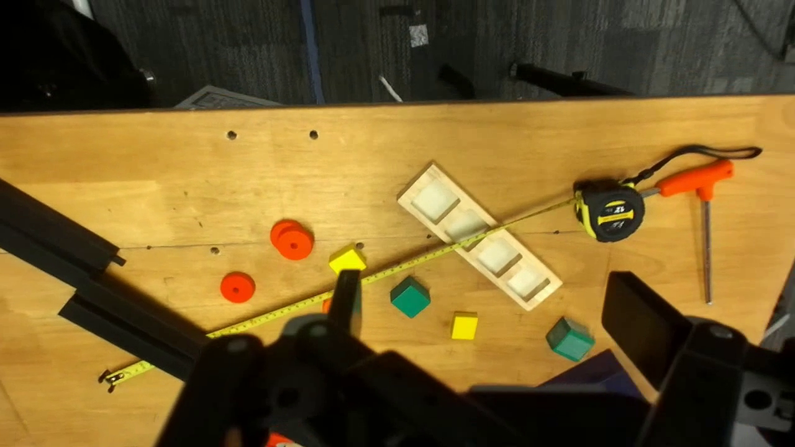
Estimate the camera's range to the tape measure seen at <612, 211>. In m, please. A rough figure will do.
0.47

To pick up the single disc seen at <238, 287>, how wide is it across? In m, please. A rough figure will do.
0.04

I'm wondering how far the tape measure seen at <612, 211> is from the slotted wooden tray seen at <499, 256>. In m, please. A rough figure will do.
0.13

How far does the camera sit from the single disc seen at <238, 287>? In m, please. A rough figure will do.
0.51

